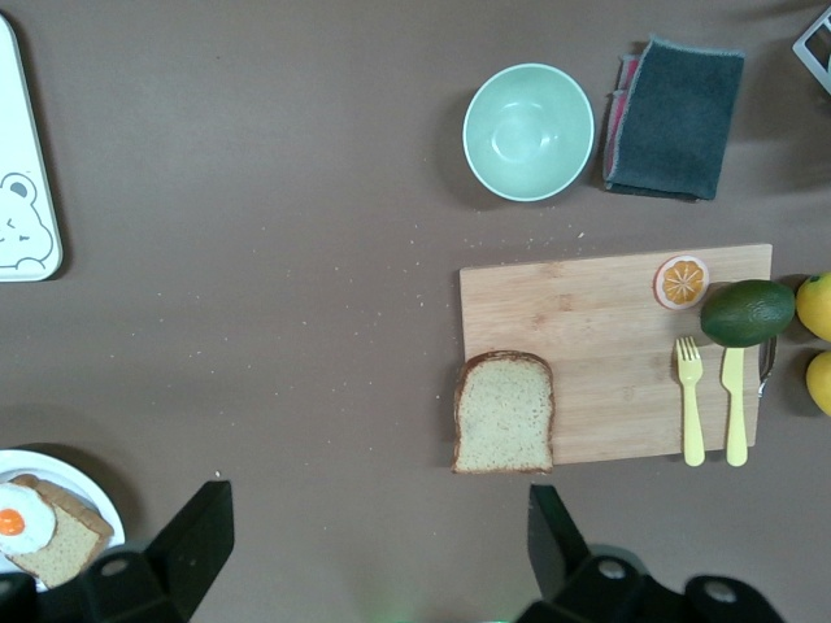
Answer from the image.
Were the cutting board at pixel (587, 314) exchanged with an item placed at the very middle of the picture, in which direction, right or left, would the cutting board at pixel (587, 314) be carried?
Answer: left
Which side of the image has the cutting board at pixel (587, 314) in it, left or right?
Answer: right
